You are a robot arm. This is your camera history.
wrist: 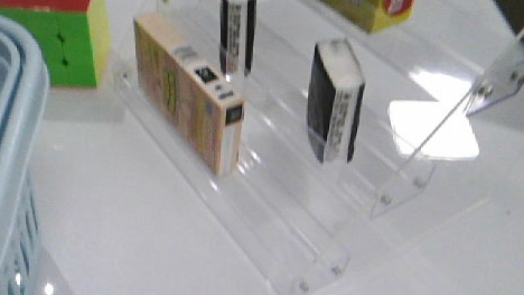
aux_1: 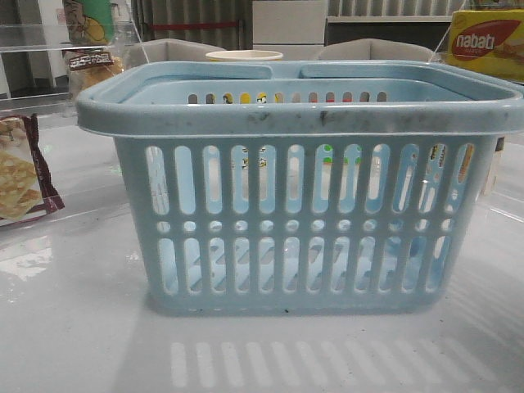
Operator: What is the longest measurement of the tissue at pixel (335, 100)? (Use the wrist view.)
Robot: 3.3 in
